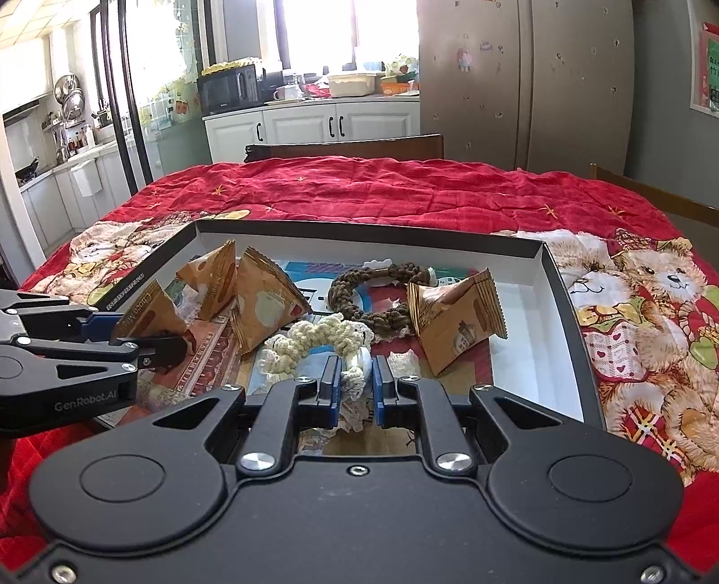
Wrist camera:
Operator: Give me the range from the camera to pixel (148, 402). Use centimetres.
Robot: About 16.7 cm.
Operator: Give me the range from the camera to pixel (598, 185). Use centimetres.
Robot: About 42.3 cm from the camera.
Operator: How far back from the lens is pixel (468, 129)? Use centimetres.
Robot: The depth is 116.0 cm.
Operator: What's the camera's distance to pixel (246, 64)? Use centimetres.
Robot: It's 155.7 cm away.
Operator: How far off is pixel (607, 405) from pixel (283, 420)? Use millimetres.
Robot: 184 mm
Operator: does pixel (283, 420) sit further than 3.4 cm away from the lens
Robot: yes
